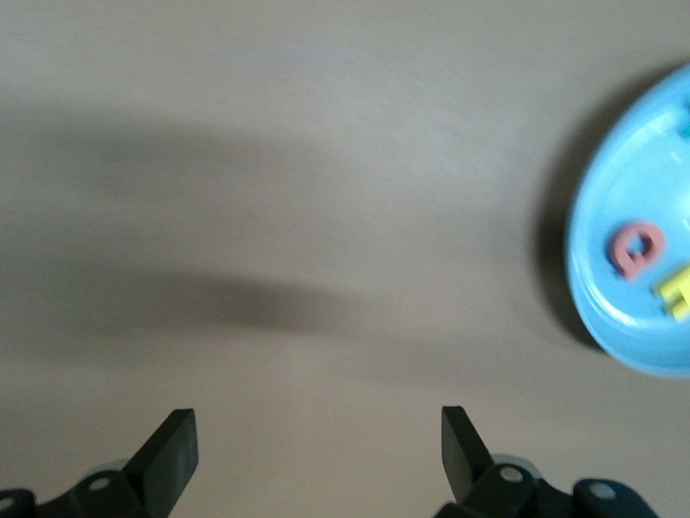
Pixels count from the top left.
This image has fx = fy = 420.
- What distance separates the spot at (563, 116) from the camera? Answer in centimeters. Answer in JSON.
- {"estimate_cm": 25}
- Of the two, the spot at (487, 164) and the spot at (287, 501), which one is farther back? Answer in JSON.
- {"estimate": "spot at (287, 501)"}
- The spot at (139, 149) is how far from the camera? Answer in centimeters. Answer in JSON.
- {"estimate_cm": 22}
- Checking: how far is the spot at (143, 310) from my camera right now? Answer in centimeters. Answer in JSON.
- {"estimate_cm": 25}
